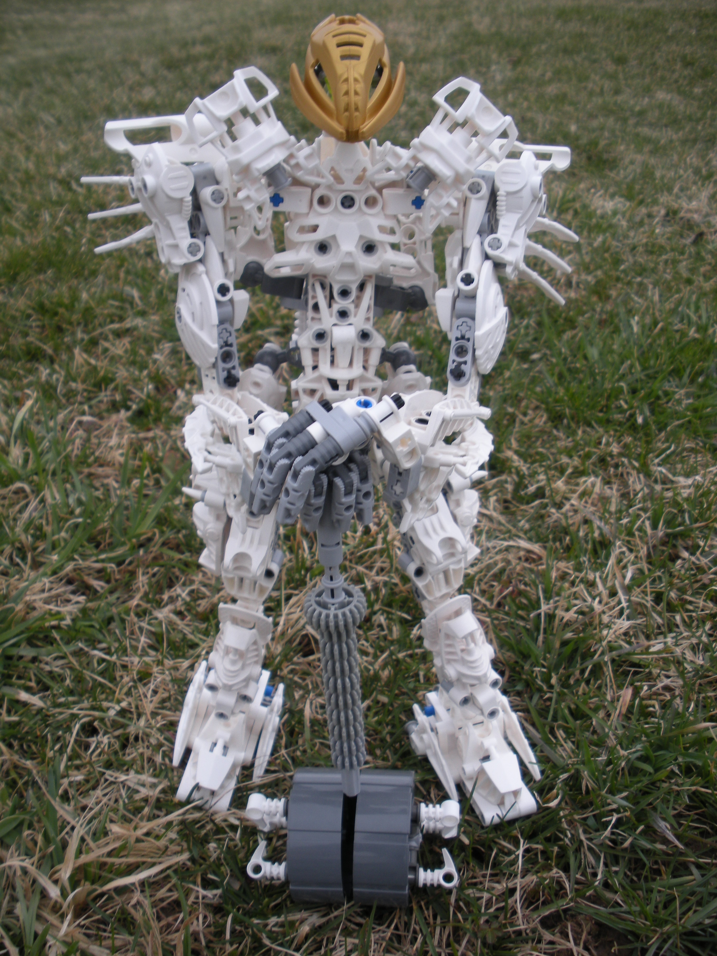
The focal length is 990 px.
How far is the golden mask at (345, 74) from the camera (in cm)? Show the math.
Endpoints: (347, 15), (347, 142)
Physical span ≈ 4.0 cm
Apparent span = 142 - 15 = 127 px
Depth = focal length × physical span / apparent span = 990 × 4.0 / 127 = 31.2 cm
